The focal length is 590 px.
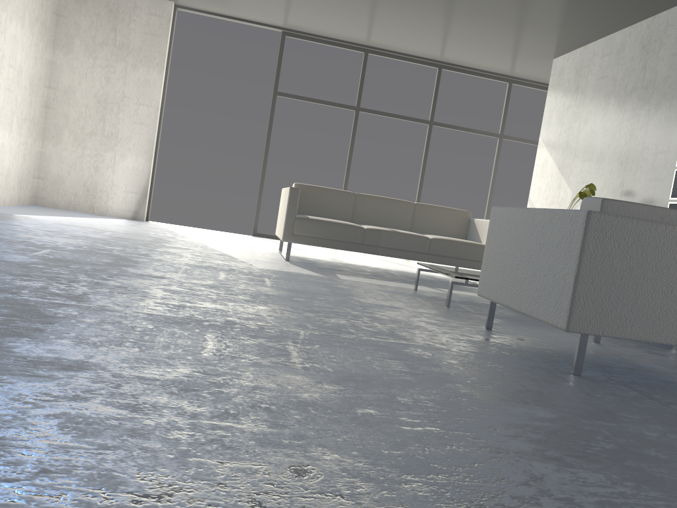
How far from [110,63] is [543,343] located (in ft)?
19.0

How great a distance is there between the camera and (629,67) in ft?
17.0

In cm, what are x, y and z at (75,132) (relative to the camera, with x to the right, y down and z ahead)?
(-294, -136, 655)

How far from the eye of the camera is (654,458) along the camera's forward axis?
136 centimetres

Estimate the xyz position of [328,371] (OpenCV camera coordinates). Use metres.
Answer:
(-0.03, 0.33, 1.67)

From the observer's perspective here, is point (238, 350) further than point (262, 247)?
No

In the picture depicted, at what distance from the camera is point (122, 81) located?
21.6 ft

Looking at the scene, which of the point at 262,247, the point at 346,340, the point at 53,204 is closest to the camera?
the point at 346,340

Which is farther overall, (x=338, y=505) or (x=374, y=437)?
(x=374, y=437)

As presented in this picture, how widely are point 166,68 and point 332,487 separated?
6.61m

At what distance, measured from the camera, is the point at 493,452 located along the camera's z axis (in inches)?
48.7

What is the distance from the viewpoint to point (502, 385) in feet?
5.96

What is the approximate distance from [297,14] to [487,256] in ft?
15.0

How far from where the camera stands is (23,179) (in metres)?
6.14

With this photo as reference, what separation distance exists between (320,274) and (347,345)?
212cm

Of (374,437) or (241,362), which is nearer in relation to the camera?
(374,437)

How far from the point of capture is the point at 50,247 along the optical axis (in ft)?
11.0

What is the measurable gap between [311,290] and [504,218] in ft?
3.75

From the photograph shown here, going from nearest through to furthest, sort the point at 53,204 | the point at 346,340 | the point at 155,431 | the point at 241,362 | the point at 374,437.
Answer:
the point at 155,431 → the point at 374,437 → the point at 241,362 → the point at 346,340 → the point at 53,204

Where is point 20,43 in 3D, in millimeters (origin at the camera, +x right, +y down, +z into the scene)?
(-3016, -1993, 5566)

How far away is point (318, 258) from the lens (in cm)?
546

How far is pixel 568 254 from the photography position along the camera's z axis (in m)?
2.13

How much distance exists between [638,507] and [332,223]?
3766mm
